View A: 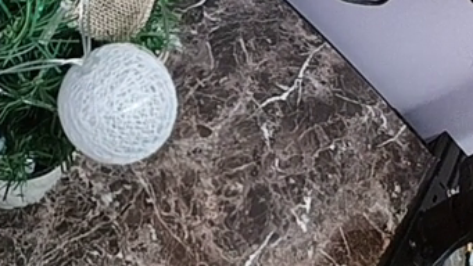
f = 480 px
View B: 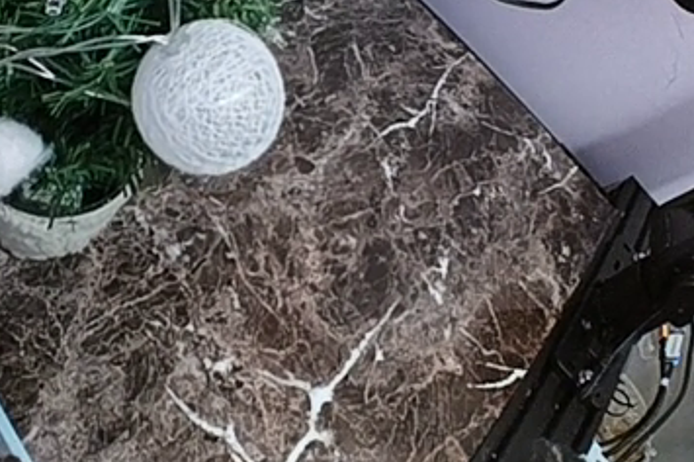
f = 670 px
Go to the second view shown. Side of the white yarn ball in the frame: left.
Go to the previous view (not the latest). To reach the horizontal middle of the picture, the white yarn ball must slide right.
